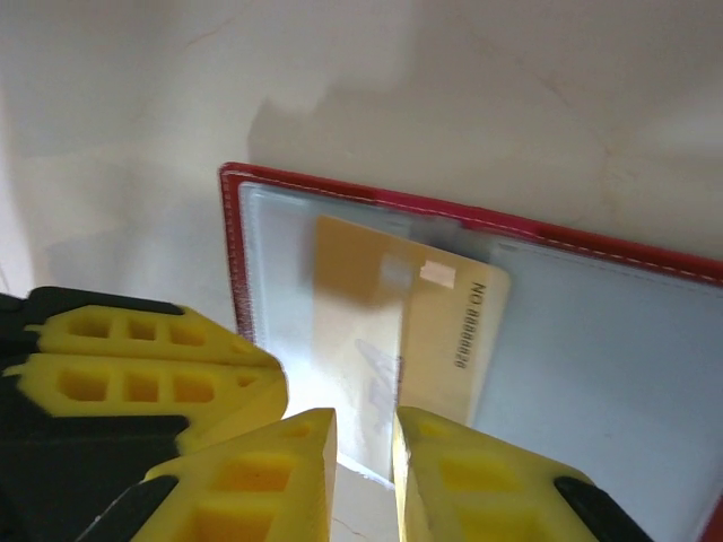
Prompt: Nudging the card holder @ (603,378) so it sits nearer the image's vertical centre line means moving it which way, right or left?
[1] left
[2] right
Response: [1]

Prompt: Which of the image's two halves, right or left, should you print if you want the part of the card holder @ (603,378) in the print?
[1] left
[2] right
Response: [2]

